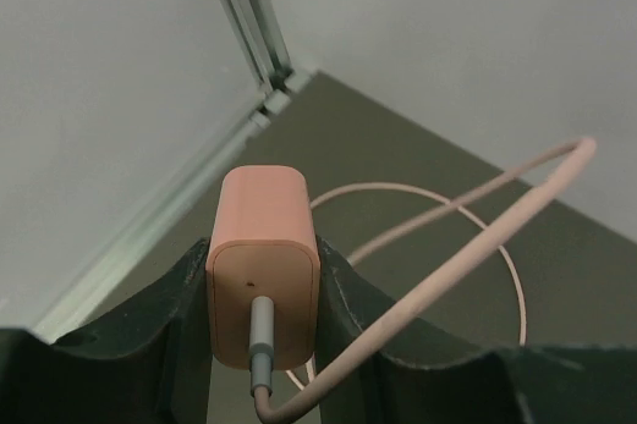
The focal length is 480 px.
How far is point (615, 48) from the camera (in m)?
0.219
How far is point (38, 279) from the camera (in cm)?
42.6
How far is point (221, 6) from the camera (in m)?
0.404
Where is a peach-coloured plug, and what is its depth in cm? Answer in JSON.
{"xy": [263, 254], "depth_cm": 11.5}
